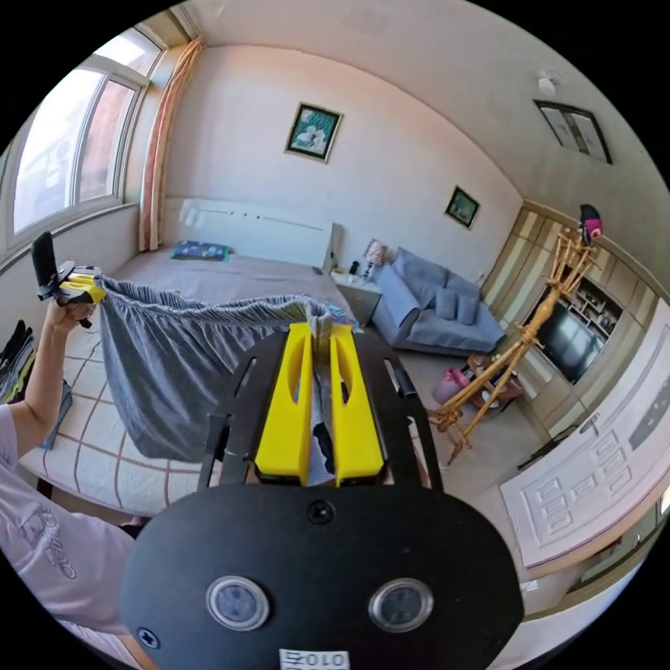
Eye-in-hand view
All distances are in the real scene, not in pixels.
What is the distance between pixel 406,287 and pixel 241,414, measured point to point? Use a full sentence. As the crow flies, pixel 406,287 to pixel 241,414 is 212 cm.
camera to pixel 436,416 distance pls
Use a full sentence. Measured from the camera, pixel 436,416 is 130 cm away.
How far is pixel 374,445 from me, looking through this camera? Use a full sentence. From the viewpoint of this photo, pixel 374,445 is 6 cm away.
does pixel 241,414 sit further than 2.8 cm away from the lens yes
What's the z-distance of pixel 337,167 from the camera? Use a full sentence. The z-distance from the camera to pixel 337,167 is 174 cm.
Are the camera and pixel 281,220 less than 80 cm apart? no
